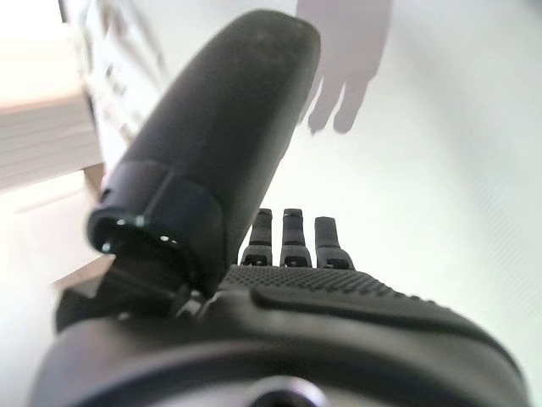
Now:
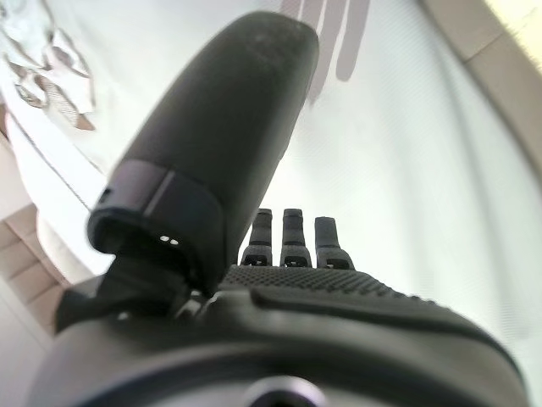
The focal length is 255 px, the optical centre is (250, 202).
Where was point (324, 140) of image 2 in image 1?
[492, 230]
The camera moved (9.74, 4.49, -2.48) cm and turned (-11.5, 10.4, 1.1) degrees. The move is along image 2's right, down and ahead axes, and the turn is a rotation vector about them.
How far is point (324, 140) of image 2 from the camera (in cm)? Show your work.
Match in image 1: (492, 230)
Lens distortion: small
With the camera's turn undone = (492, 230) rotated by (11.5, -10.4, -1.1) degrees = (416, 175)
Disparity in x = 416 − 324 = 92 px
Pixels from centre = 416 − 250 = 166 px
Depth = (focal length × move right − pixels from centre × move ahead) / disparity = (255 × 9.74 − 166 × (-2.48)) / 92 = (2483.7 − (-411.68)) / 92 = 2895.38 / 92 = 31.5 cm
